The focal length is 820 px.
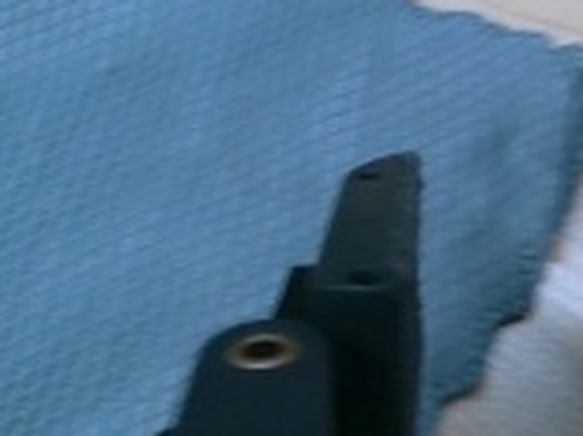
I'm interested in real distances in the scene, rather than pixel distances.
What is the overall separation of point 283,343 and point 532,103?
0.08m

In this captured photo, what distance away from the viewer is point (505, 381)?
0.11 meters

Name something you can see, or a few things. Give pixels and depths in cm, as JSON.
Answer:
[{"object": "cloth", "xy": [28, 216], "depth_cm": 14.6}]

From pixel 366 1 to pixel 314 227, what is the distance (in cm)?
4.8

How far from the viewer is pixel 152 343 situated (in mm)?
129

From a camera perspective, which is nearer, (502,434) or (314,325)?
(314,325)

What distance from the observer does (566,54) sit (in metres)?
0.14

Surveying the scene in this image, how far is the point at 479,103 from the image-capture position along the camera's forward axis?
13.6 centimetres

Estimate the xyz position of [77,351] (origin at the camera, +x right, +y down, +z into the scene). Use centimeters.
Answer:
(-3.1, 2.0, 13.1)

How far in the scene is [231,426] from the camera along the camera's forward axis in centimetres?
6.3

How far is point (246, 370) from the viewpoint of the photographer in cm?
6.8

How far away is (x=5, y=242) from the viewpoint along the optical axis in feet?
0.47

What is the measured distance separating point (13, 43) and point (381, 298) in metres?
0.12

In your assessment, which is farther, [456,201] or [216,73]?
[216,73]

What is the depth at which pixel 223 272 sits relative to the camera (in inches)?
5.21

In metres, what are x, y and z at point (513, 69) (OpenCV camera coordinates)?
(0.039, -0.026, 0.138)

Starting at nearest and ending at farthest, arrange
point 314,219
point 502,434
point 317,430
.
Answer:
1. point 317,430
2. point 502,434
3. point 314,219

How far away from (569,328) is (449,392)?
2.0 cm
